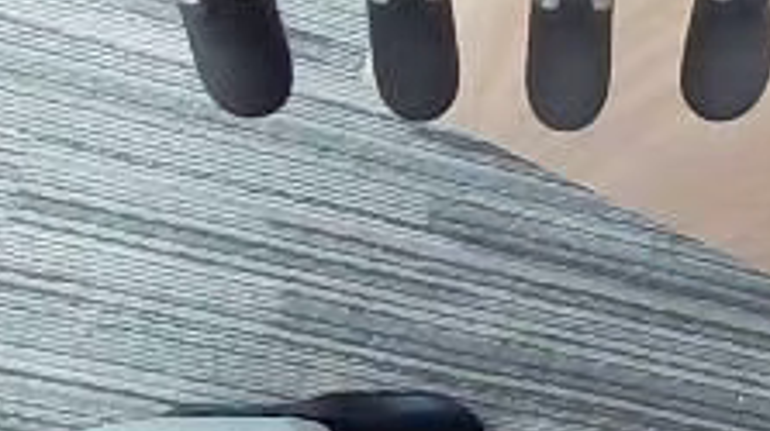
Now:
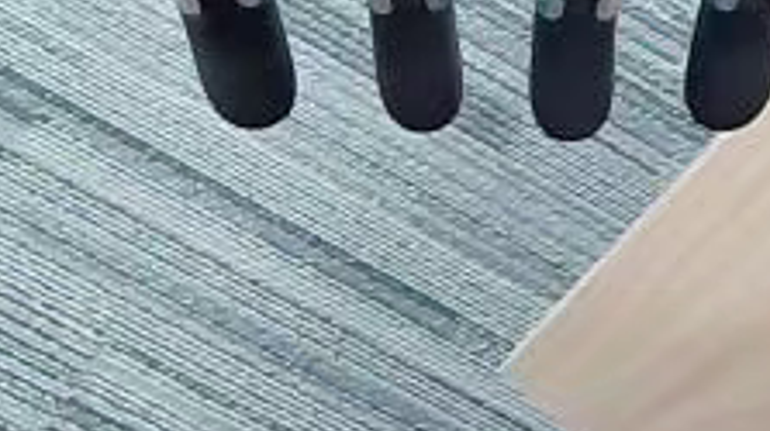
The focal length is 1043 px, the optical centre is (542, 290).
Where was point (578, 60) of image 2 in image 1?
on the gripper
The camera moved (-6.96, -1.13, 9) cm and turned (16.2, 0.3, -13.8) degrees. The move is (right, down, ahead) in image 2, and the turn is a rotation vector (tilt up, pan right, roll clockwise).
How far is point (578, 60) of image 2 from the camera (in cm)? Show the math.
Match in image 1: it moves with the camera, so can't triangulate
Depth ≈ 17.5 cm
